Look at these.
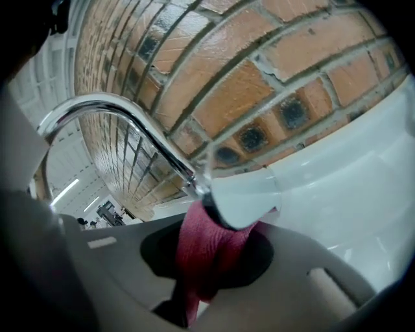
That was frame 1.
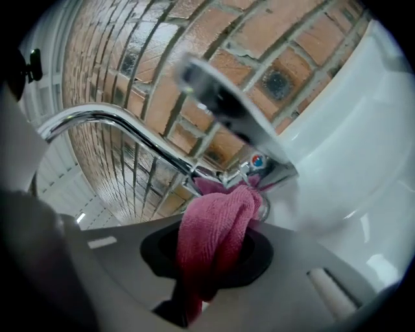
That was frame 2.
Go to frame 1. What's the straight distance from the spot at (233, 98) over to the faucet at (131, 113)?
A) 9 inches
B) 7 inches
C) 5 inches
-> C
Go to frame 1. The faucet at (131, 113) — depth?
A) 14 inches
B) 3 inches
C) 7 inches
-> B
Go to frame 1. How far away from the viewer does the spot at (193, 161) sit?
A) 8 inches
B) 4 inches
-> A
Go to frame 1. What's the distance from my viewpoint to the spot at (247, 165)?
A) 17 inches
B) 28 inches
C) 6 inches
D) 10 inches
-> C
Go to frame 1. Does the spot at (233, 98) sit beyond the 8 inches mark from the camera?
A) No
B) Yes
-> A
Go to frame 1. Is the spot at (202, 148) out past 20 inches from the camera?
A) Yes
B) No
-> B
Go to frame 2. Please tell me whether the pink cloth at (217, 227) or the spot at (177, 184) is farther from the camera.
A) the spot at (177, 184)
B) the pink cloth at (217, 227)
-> A
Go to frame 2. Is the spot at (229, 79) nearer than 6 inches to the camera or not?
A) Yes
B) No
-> A
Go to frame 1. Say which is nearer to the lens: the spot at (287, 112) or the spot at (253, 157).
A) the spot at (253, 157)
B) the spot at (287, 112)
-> B
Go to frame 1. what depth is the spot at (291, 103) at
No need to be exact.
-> 3 inches
